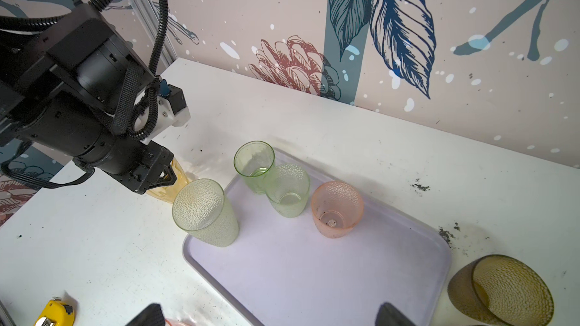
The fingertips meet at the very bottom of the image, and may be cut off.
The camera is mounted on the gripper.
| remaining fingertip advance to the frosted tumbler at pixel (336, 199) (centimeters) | 25.7 |
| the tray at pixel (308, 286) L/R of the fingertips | right |
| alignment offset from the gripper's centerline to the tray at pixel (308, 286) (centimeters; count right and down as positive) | [6.4, 19.6] |
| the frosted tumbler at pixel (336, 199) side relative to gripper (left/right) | right |
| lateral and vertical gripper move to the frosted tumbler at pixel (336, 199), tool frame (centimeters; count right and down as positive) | [11.5, 9.0] |
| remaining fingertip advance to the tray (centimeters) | 18.1 |
